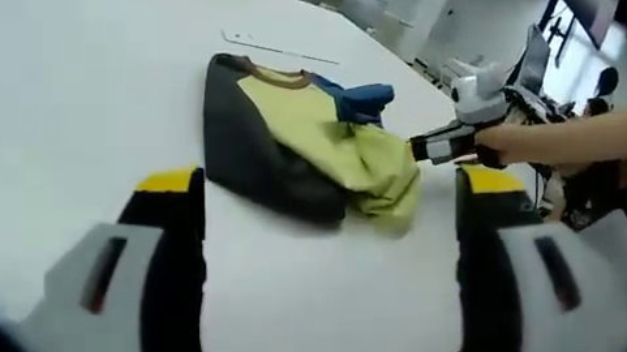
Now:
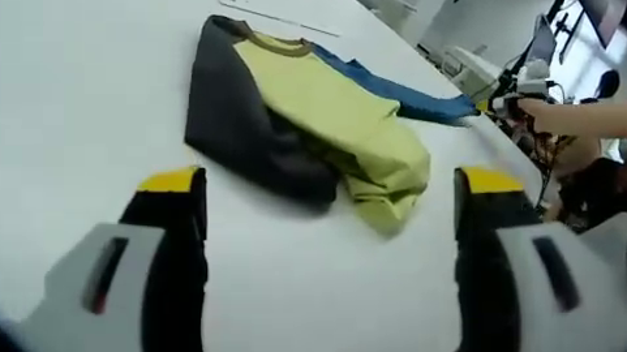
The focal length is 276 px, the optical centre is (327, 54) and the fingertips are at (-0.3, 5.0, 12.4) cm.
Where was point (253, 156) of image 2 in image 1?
[268, 185]
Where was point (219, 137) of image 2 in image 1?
[234, 169]
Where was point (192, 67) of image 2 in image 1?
[202, 105]
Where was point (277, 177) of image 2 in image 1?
[290, 202]
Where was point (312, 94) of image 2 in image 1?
[315, 124]
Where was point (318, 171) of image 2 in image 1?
[327, 194]
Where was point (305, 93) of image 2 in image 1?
[309, 123]
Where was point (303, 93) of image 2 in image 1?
[306, 123]
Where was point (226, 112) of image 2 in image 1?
[236, 146]
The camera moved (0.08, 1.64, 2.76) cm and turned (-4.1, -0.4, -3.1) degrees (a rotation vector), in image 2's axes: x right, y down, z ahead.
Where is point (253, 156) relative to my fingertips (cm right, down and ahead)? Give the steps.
Match in image 1: (268, 185)
Lens distortion: too large to triangulate
Estimated depth: about 19.2 cm
Right of the camera: about -5.5 cm
Down from the camera: about 7.7 cm
Offset = (right, down, depth) - fingertips = (-5.5, 7.7, 19.2) - (-0.3, 5.0, 12.4) = (-5.2, 2.7, 6.8) cm
If I closed now, would that point be between the fingertips? no
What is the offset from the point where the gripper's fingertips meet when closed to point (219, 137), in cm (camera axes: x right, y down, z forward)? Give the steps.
Match in image 1: (234, 169)
Lens distortion: large, but it mostly cancels out here
Corrected for the turn = (234, 169) rotated by (4.1, 0.4, 3.1) degrees = (233, 141)
Disparity in x = 233 - 219 = 14 px
Pixels from centre = 233 - 327 = -94 px
Depth = (focal length * move right - pixels from centre * move ahead) / disparity = (276 * 0.08 - (-94) * 2.76) / 14 = (22.08 - (-259.44)) / 14 = 281.52 / 14 = 20.1 cm
Right of the camera: about -8.6 cm
Down from the camera: about 6.6 cm
Offset = (right, down, depth) - fingertips = (-8.6, 6.6, 20.1) - (-0.3, 5.0, 12.4) = (-8.3, 1.6, 7.7) cm
If I closed now, would that point be between the fingertips? no
